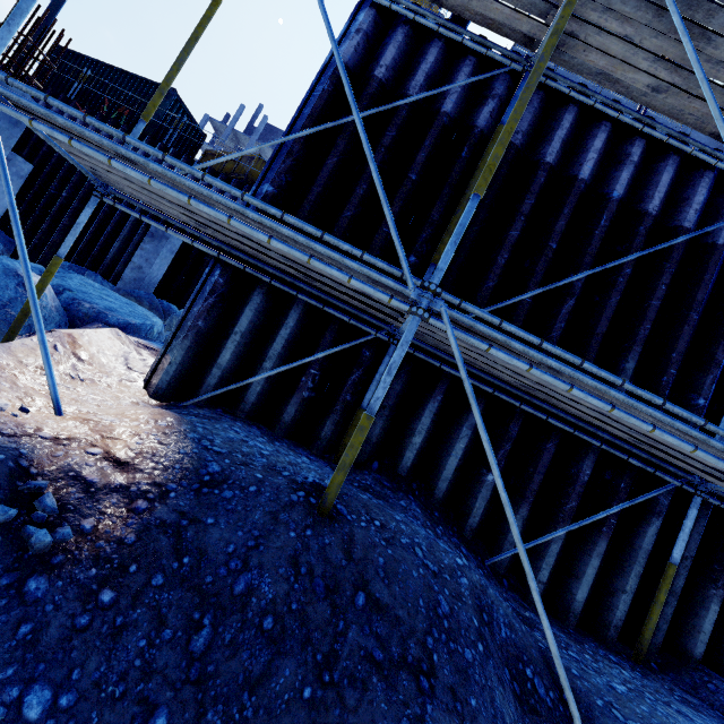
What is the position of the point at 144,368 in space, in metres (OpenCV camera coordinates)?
(-2.99, 0.09, 4.97)

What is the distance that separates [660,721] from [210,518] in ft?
13.1

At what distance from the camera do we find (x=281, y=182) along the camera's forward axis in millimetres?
4594

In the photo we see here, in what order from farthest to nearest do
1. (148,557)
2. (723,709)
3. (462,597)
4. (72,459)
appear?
(723,709) → (462,597) → (72,459) → (148,557)

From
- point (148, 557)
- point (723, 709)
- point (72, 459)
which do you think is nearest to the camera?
point (148, 557)

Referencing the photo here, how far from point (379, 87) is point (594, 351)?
4.40 m

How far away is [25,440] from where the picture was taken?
208 centimetres

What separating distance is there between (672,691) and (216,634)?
4862mm

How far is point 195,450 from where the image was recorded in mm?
2740

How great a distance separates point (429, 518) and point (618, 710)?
78.1 inches

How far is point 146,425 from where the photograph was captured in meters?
2.83

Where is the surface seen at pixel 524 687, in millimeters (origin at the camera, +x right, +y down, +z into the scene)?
(1195, 2393, 2664)

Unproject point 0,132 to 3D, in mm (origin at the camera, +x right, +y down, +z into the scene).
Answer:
(-5472, -3468, 5480)

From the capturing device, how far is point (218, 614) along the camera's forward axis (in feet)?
6.14

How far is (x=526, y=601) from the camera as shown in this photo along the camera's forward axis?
13.5 feet

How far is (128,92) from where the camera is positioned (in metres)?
13.4

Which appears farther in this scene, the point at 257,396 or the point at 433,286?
the point at 257,396

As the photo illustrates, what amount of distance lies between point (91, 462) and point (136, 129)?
14.0 feet

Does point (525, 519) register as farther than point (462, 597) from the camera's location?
Yes

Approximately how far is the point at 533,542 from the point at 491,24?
6373mm

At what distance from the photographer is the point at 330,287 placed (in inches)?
153

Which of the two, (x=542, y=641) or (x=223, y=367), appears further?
(x=223, y=367)

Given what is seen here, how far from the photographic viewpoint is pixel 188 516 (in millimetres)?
2213
